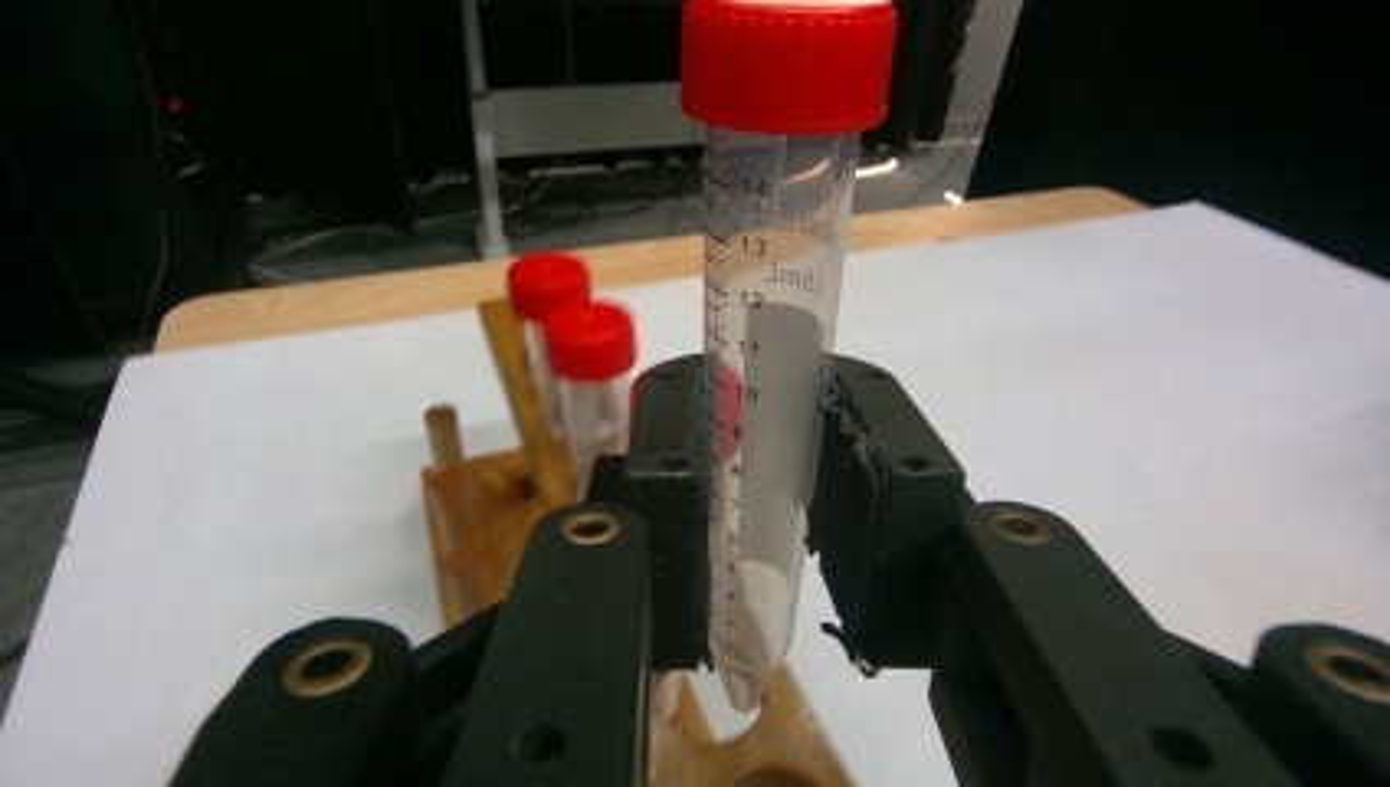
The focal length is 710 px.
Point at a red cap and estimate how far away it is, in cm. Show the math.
Location: (785, 57)
Endpoints: (683, 67), (890, 67)
Size in the image = 890 − 683 = 207 px
Physical size ≈ 1.9 cm
Depth = focal length × physical size ÷ size in the image = 710 × 1.9 ÷ 207 = 6.5 cm
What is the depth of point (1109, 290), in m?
0.485
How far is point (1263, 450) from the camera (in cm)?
35.3
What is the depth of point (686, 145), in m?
2.290
